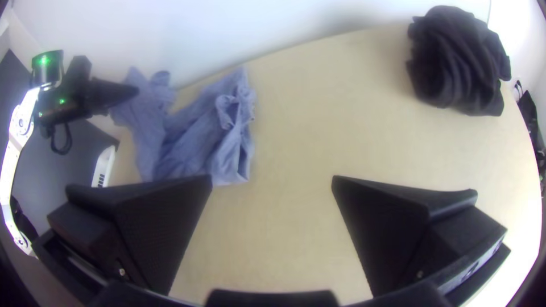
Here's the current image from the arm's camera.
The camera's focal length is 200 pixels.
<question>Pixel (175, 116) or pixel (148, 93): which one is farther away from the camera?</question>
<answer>pixel (175, 116)</answer>
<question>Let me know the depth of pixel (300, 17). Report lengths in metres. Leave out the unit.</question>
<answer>0.463</answer>
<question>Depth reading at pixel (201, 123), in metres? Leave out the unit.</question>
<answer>0.378</answer>
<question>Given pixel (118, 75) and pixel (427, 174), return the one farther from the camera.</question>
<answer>pixel (118, 75)</answer>
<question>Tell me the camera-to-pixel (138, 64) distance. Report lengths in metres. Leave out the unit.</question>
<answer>0.589</answer>
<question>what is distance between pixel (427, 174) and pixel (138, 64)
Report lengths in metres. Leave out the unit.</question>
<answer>0.877</answer>
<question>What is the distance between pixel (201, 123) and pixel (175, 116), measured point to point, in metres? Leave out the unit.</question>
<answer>0.135</answer>
